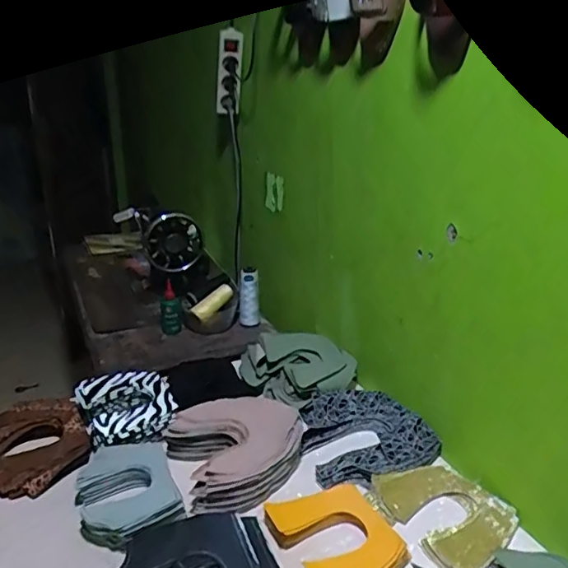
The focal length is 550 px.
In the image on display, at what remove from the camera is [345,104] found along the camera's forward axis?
883 mm

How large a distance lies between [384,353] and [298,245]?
296mm

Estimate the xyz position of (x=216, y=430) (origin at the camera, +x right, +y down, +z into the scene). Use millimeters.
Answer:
(-99, 215, 812)

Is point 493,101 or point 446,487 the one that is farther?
point 446,487

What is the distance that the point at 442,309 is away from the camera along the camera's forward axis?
772 mm

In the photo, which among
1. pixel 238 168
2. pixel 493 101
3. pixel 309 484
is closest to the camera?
pixel 493 101

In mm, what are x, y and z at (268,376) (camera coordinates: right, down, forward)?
(-26, 159, 945)

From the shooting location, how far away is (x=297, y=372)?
92.3cm

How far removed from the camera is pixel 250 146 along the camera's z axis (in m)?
1.225

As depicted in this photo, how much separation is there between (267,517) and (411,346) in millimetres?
336

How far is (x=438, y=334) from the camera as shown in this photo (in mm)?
793

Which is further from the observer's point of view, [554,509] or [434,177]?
[434,177]

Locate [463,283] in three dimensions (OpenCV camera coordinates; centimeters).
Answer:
(23.6, -0.1, 72.7)

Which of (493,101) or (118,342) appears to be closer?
(493,101)

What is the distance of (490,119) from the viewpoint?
2.067ft

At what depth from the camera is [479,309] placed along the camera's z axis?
0.718 m

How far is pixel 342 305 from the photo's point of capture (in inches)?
40.91

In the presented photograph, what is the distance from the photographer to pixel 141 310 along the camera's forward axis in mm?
1228

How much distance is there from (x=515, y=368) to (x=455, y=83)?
0.359 m

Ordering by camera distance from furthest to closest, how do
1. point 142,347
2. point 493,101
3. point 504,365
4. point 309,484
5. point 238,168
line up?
point 238,168 → point 142,347 → point 309,484 → point 504,365 → point 493,101

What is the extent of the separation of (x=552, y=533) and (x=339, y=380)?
367 mm

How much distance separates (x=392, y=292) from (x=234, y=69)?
62.4 cm

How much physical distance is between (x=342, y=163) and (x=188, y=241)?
19.54 inches
